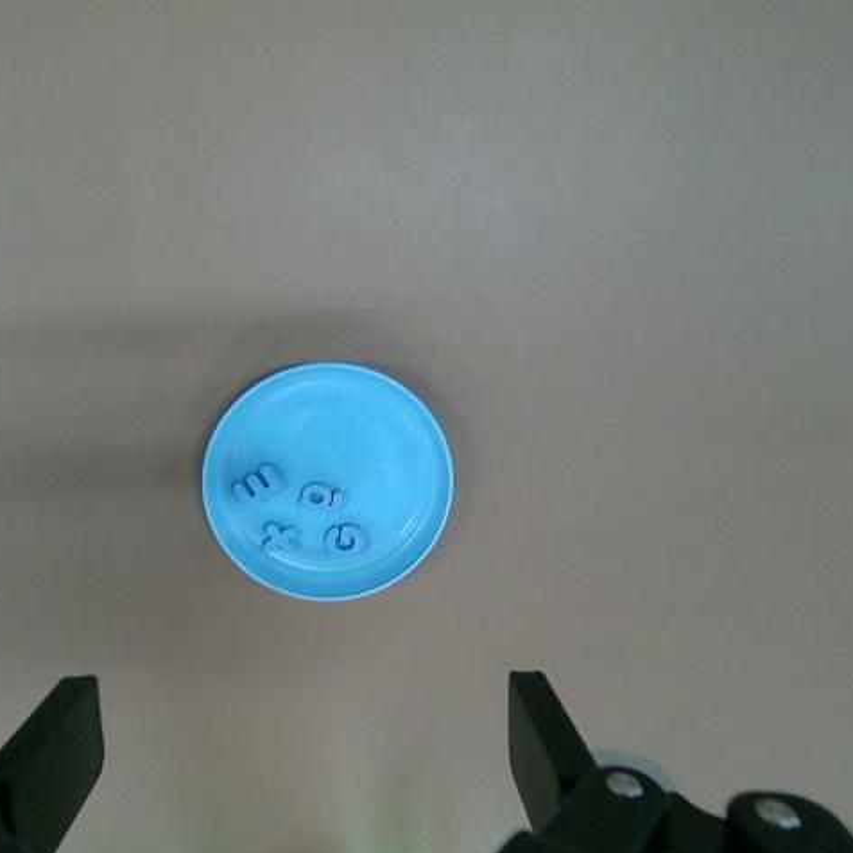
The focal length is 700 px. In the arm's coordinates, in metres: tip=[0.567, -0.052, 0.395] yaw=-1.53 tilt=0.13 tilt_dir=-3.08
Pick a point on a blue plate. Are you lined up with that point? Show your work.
Blue plate: at (328, 466)
Where the gripper would land: (329, 384)
Error right in the image ≈ -0.001 m
Error up in the image ≈ -0.069 m
Image right, in the arm's axes = (cos(yaw), sin(yaw)) = (cos(-1.53), sin(-1.53)) = (0.041, -0.999)
Image up, in the arm's axes = (-sin(yaw), cos(yaw)) = (0.999, 0.041)
Move = error right * image right + error up * image up = -0.001 * (0.041, -0.999) + (-0.069) * (0.999, 0.041) = (-0.069, -0.002) m
Target = tip + move = (0.567, -0.052) + (-0.069, -0.002) = (0.498, -0.054) m
Distance to move = sqrt((-0.069)^2 + (-0.002)^2) = 0.069 m
Lined up (within 0.02 m)? 0.069 >= 0.02, so no
